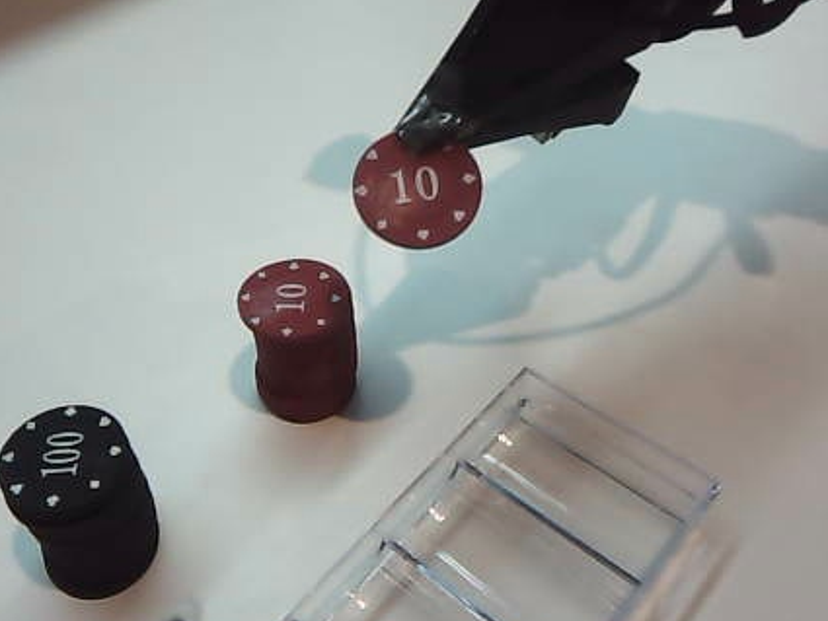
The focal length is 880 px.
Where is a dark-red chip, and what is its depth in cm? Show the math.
Pixel: (415, 199)
Opposite edges: (354, 183), (479, 204)
Span in the image = √((479 - 354)² + (204 - 183)²) = 127 px
Real span ≈ 3.8 cm
Distance from the camera = focal length · real span / span in the image = 880 · 3.8 / 127 = 26.3 cm
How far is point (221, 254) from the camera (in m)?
0.406
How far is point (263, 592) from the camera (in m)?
0.291
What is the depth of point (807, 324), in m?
0.363
